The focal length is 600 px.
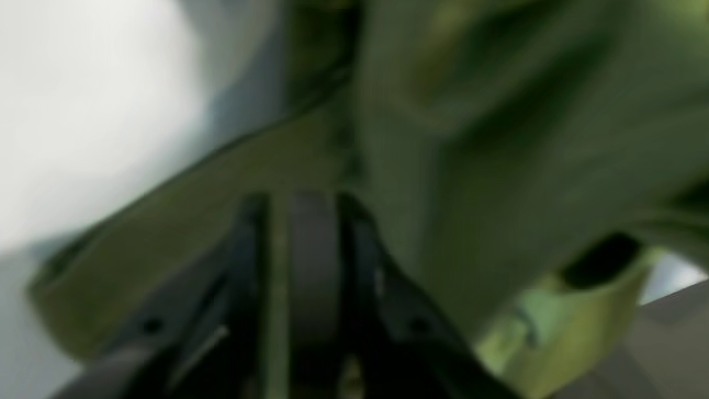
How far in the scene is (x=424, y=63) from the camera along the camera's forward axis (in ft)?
0.37

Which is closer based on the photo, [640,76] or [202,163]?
[640,76]

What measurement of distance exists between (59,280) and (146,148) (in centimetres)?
3.2

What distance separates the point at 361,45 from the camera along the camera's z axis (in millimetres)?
122

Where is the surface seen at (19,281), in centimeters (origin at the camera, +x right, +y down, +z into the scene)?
(-6.6, 1.6, 11.0)

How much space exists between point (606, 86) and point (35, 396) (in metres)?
0.12

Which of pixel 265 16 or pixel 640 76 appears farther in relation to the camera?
pixel 265 16

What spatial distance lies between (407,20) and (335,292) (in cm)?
5.0

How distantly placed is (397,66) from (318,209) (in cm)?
3.1

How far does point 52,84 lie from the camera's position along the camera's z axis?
11.1cm

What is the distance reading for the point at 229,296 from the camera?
9.0 cm

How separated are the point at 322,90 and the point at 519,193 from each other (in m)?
0.05

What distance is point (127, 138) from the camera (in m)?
0.12

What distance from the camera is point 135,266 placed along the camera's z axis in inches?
4.68

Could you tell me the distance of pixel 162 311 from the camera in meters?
0.09

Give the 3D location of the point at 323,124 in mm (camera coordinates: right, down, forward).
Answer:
(-8, -17, 138)

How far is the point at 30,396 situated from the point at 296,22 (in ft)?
0.32

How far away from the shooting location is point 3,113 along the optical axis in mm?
106

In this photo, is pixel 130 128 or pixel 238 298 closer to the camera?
pixel 238 298

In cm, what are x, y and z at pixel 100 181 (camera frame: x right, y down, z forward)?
(-5.2, -0.4, 11.8)

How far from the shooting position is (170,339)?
8.0cm
